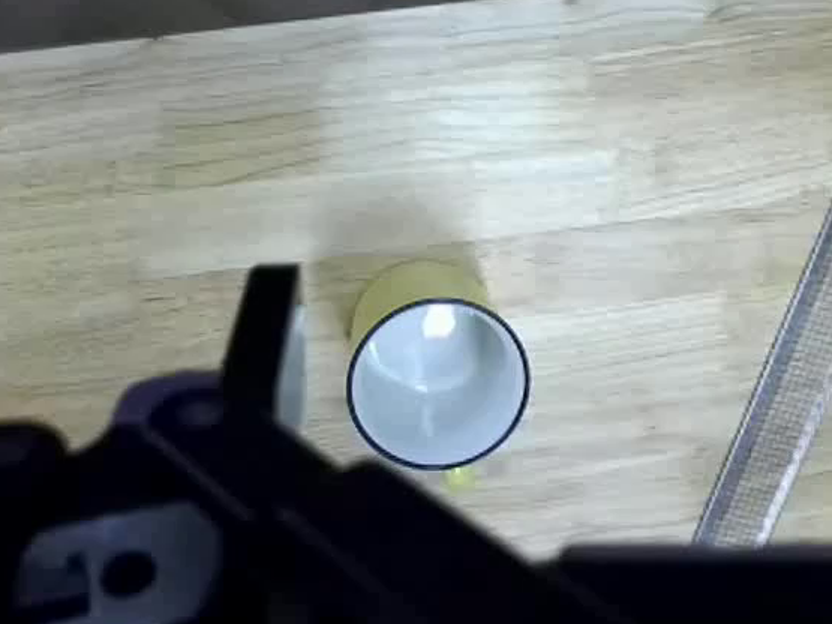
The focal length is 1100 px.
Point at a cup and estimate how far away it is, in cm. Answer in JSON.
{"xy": [441, 369], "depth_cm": 65.4}
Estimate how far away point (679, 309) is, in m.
0.664
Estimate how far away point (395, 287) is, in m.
0.616
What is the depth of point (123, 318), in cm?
63.8
